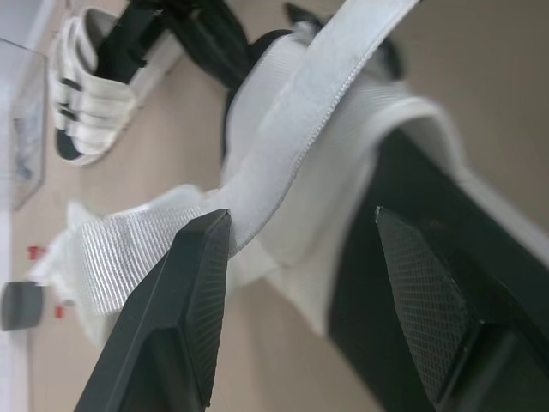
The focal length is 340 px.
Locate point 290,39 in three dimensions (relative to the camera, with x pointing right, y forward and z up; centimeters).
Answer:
(0.7, 15.8, 7.8)

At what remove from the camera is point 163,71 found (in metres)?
0.310

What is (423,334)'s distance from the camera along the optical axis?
0.074 metres

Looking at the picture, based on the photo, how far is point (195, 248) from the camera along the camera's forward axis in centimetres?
7.2

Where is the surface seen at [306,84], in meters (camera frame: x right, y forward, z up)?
(0.009, 0.097, 0.035)

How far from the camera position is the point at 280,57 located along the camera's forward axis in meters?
0.156

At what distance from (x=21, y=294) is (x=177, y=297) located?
575 millimetres

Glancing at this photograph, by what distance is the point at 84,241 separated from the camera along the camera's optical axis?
104mm

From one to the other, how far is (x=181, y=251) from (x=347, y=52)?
6.7cm

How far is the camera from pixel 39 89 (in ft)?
2.030

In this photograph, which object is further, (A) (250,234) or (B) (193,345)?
(A) (250,234)

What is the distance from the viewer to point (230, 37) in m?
0.189

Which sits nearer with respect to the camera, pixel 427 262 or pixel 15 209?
pixel 427 262

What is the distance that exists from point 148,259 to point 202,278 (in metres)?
0.044

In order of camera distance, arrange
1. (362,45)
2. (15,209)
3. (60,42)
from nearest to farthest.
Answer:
(362,45), (60,42), (15,209)

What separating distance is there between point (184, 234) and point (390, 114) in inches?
2.59

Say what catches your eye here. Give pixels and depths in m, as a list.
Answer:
- white strap [283, 154]: 0.097 m

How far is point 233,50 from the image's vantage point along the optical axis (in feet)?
0.620
